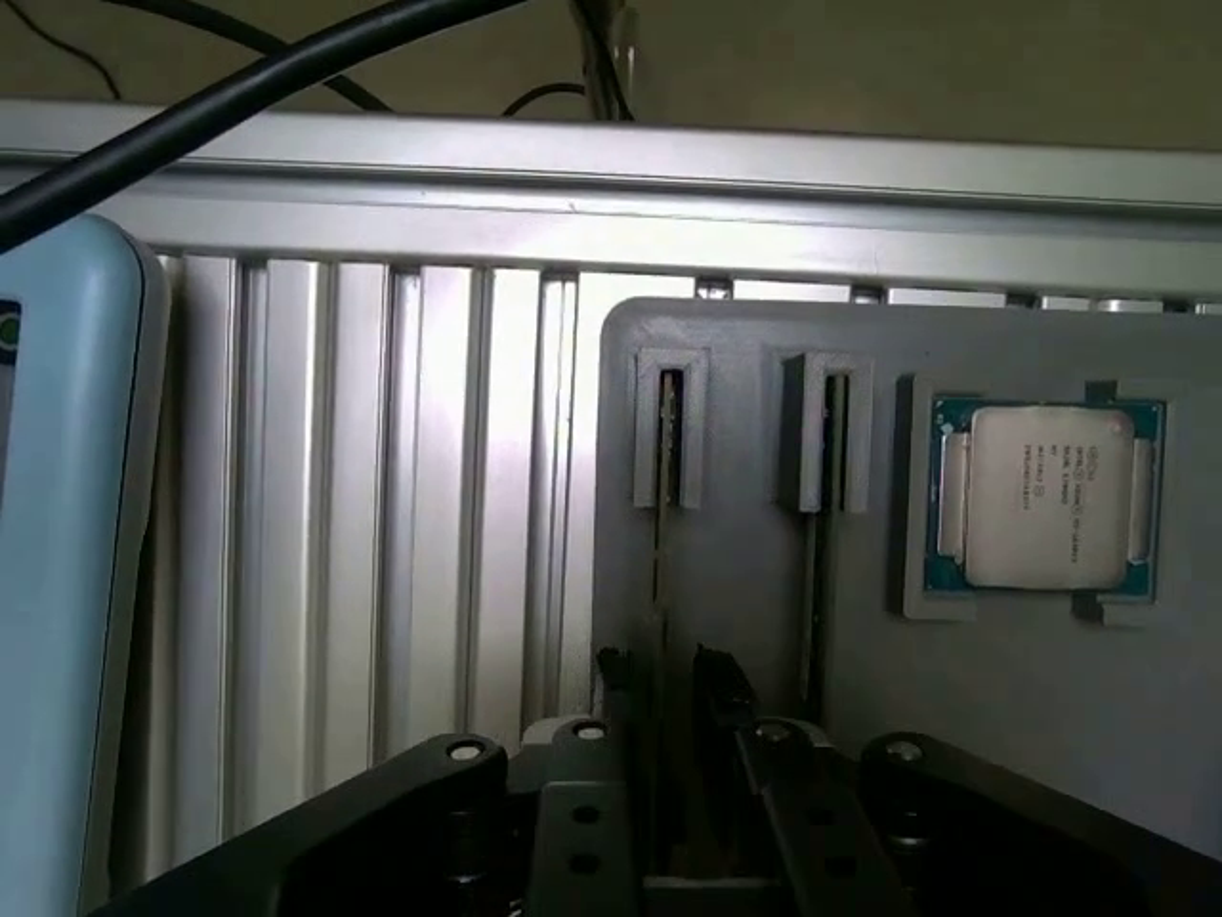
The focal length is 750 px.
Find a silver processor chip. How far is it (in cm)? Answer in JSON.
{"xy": [1049, 497], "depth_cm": 17.1}
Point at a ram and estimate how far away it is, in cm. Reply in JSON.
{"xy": [663, 476], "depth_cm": 15.9}
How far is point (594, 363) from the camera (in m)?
0.192
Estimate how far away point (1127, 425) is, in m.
0.171
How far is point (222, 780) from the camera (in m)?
0.198
